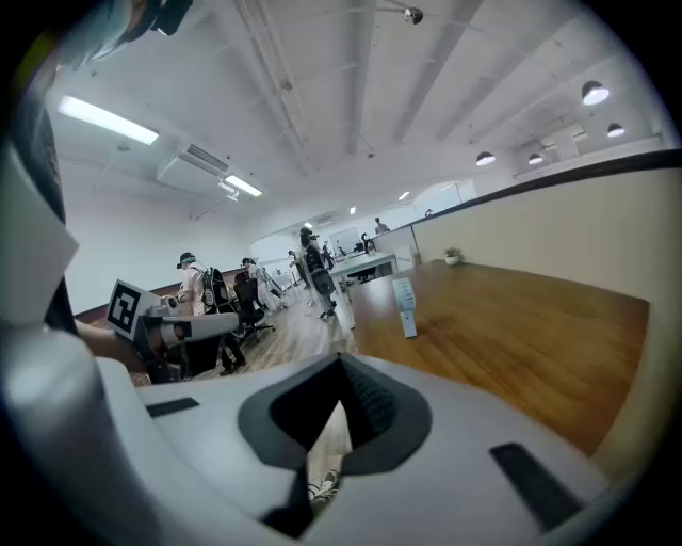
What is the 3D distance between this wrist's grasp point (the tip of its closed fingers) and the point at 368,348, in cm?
28.1

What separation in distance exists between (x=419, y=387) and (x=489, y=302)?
432mm

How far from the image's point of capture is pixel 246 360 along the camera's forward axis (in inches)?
74.35

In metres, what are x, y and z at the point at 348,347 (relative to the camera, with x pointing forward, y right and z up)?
(1.648, 0.061, -0.784)

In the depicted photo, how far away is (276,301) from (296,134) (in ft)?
12.208

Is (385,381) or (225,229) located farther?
(225,229)

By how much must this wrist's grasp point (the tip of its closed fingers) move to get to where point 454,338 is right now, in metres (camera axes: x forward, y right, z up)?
(0.169, 0.233, -0.077)

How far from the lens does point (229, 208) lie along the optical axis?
425.1cm

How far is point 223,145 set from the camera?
6.862ft

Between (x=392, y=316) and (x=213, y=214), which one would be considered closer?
(x=392, y=316)

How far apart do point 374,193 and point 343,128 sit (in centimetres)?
194.6

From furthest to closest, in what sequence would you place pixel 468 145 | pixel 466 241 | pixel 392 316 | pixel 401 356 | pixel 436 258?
pixel 468 145 > pixel 436 258 > pixel 466 241 > pixel 392 316 > pixel 401 356

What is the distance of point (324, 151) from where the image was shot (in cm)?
347.7

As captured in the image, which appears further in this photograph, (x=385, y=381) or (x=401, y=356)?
(x=401, y=356)

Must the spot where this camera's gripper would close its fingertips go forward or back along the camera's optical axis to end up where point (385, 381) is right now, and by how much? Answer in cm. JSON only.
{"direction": "back", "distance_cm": 3.4}

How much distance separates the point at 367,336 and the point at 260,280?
3460 mm

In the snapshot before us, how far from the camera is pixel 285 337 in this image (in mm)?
2342

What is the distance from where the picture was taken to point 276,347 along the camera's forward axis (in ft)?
6.878

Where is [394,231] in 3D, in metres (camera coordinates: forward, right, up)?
(1.622, 0.544, 0.452)

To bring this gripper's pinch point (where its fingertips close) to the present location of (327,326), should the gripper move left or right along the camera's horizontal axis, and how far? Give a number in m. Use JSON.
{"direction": "left", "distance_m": 0.225}

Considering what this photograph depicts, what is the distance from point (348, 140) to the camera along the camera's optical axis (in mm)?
3305

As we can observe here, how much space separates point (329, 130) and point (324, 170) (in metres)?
1.326

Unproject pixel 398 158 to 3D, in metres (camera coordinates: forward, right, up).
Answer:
(3.850, 1.553, 3.310)

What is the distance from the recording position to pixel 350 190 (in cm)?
432.0

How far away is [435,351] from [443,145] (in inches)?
226.02

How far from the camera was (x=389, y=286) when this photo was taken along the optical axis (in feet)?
2.446

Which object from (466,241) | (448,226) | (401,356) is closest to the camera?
(401,356)
